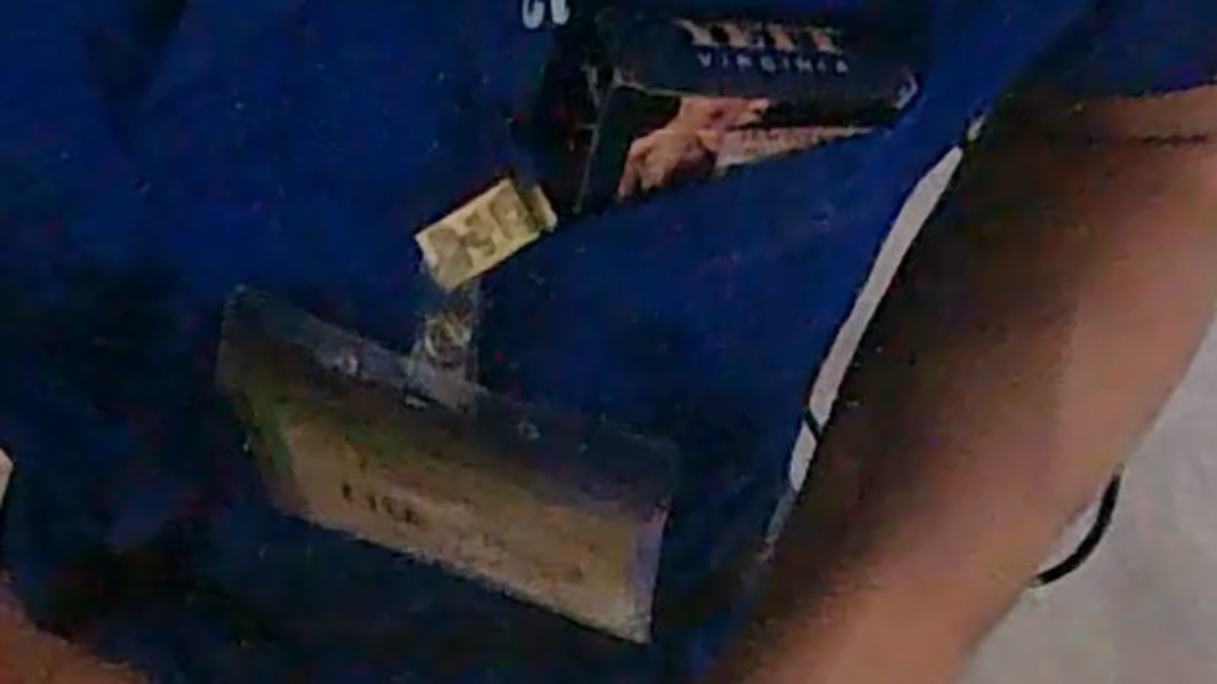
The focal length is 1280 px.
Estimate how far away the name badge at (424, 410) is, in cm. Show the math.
Opposite edges: (446, 214), (642, 641)
Physical size ≈ 9.7 cm
Size in the image = sqrt((642 - 446)^2 + (641 - 214)^2) = 470 px
Depth = focal length * physical size / size in the image = 1280 * 9.7 / 470 = 26.4 cm
